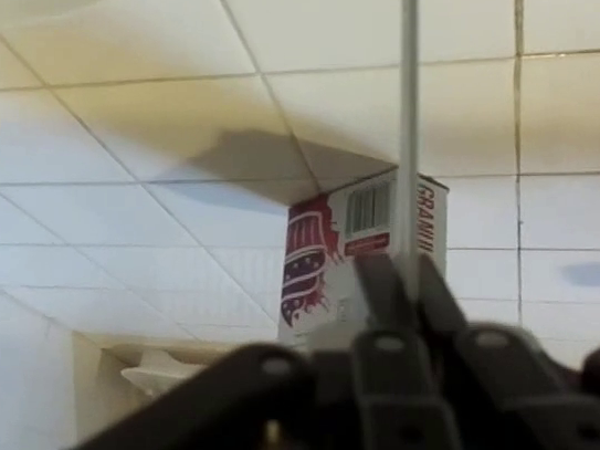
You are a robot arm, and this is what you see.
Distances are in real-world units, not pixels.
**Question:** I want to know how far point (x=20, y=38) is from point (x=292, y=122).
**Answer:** ~5.4 inches

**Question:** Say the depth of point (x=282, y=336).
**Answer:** ~18.5 inches

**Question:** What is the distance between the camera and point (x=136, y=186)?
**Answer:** ~19.8 inches

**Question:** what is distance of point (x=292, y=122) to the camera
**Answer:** ~16.1 inches

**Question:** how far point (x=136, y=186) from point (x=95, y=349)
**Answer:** ~20.2 inches

